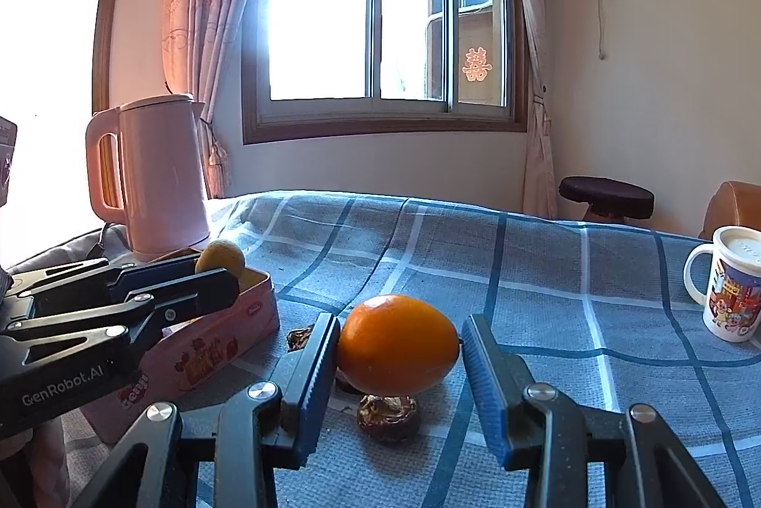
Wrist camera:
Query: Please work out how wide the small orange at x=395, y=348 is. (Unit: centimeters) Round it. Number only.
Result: 4
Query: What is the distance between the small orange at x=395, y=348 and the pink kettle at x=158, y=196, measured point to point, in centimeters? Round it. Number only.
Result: 46
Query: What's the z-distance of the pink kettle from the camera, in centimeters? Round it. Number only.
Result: 41
